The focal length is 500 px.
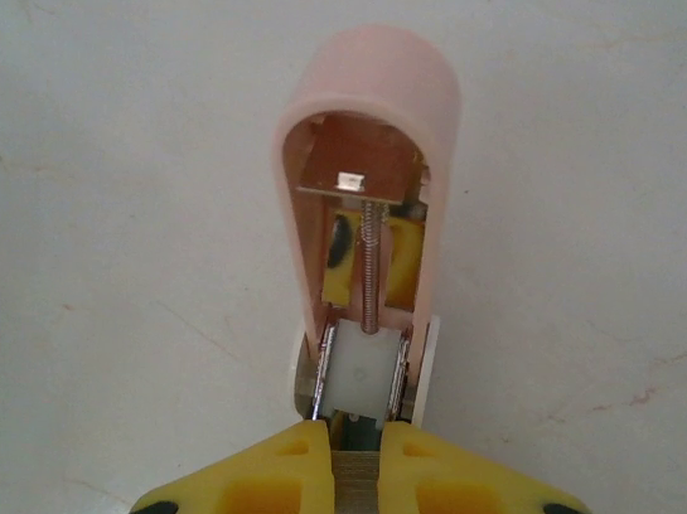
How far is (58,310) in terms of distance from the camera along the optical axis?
134 millimetres

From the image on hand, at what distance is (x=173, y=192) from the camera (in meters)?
0.135

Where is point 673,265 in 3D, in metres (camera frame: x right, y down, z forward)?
(0.075, 0.002, 0.110)

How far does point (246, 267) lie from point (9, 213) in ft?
0.243

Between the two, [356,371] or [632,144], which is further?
[632,144]

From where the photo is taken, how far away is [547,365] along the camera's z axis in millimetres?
110

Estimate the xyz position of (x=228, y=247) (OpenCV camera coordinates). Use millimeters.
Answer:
(-30, -2, 129)

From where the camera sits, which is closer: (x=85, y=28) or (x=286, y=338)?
(x=286, y=338)

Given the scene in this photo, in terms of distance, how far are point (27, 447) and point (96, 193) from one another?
7.0 centimetres

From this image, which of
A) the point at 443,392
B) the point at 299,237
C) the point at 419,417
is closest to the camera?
the point at 299,237

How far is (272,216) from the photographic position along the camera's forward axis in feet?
0.422

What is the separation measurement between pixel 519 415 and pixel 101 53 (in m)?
0.152

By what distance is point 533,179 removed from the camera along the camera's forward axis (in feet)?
0.391

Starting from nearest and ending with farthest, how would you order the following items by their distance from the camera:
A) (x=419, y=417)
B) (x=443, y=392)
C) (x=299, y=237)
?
(x=299, y=237), (x=419, y=417), (x=443, y=392)

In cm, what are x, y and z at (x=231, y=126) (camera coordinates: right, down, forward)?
(-3.0, -3.5, 13.6)

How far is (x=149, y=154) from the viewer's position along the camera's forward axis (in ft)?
0.455

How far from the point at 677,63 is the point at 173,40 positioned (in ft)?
0.437

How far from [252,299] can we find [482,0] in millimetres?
98

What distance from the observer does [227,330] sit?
0.409 feet

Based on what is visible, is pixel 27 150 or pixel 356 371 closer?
pixel 356 371

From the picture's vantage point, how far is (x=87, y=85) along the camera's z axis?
0.147 meters

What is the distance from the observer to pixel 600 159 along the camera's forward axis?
117 millimetres

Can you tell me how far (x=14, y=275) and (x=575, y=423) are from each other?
0.150m
